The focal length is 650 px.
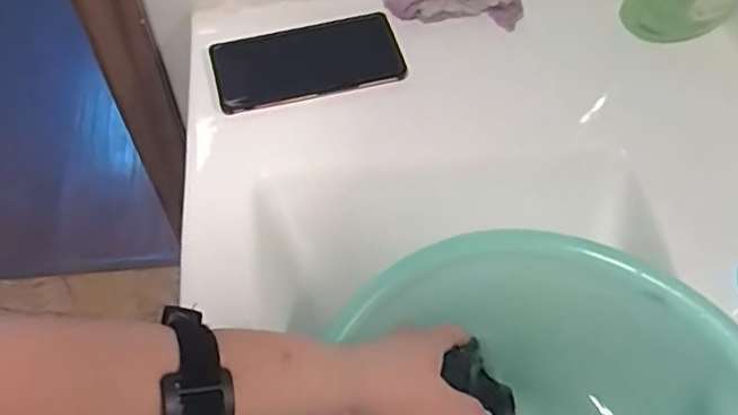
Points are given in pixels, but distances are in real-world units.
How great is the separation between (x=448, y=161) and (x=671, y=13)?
9.84 inches

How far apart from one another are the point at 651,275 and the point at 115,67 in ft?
1.735

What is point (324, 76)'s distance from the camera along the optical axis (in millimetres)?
586

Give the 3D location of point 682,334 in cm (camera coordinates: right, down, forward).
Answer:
(21.7, 8.8, 47.7)

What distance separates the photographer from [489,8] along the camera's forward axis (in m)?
0.634

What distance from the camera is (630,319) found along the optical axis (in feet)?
1.624

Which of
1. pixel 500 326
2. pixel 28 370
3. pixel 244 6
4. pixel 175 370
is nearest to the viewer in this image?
pixel 28 370

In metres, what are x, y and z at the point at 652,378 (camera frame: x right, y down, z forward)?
(0.206, 0.125, 0.499)

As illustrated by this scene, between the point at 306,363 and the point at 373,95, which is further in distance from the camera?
the point at 373,95

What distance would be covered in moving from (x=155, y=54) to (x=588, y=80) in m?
0.430

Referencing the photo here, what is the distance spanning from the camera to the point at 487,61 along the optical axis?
2.061 ft

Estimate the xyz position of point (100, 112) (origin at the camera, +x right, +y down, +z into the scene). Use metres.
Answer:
(-0.765, -0.270, 1.794)

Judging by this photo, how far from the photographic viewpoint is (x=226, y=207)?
540mm

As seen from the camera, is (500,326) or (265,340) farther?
(500,326)

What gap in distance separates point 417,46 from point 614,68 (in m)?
0.193

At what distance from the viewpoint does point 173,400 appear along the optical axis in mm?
314

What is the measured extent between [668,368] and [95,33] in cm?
57.6

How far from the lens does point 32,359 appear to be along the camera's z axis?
27.8 centimetres

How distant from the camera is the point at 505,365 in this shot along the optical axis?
1.875 ft

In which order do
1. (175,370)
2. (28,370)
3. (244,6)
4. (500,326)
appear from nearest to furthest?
1. (28,370)
2. (175,370)
3. (500,326)
4. (244,6)

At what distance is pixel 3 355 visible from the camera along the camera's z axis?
273 millimetres

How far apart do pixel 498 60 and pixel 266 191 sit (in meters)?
0.258

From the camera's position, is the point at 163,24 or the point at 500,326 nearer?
the point at 500,326
